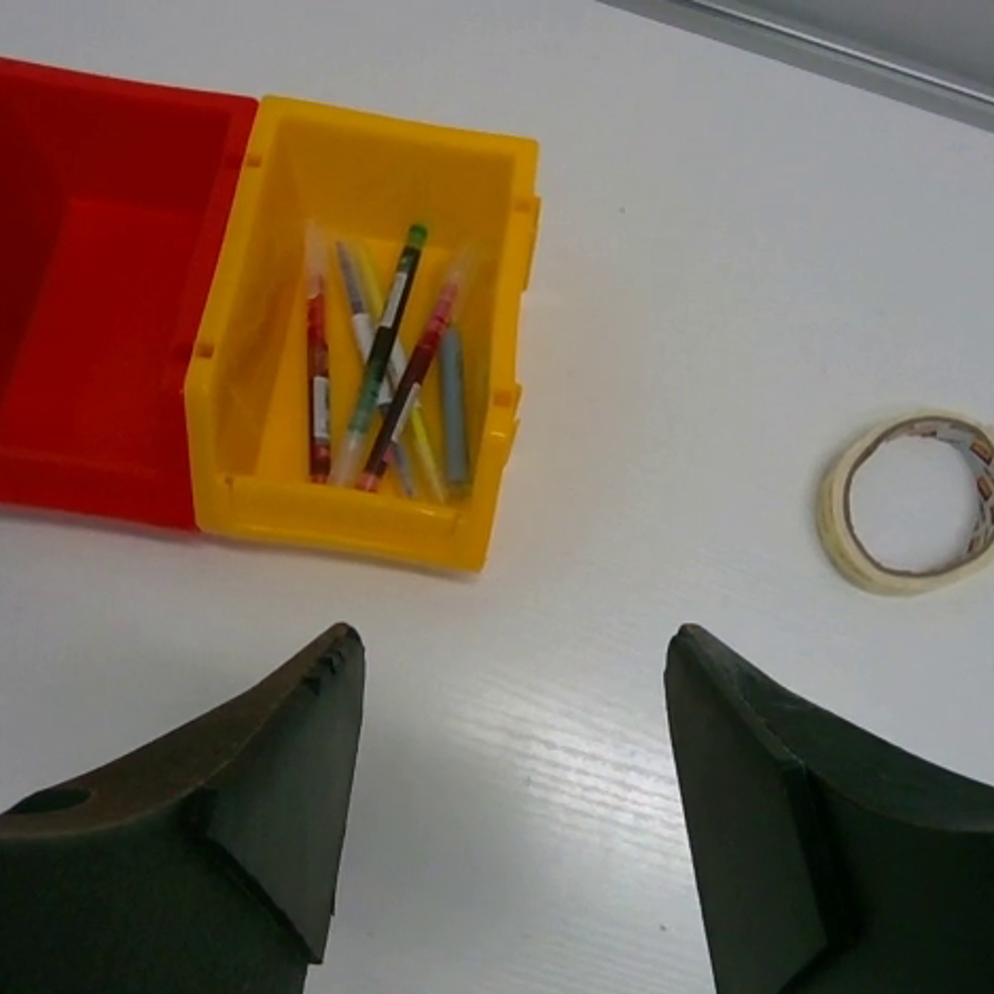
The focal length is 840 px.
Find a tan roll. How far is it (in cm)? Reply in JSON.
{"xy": [973, 439], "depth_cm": 40.4}
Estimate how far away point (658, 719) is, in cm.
36.4
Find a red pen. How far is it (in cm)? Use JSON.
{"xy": [314, 253], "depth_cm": 40.1}
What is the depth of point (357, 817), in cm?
34.2
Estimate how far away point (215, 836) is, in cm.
7.6
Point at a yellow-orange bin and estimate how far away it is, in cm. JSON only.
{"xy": [367, 174], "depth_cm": 37.0}
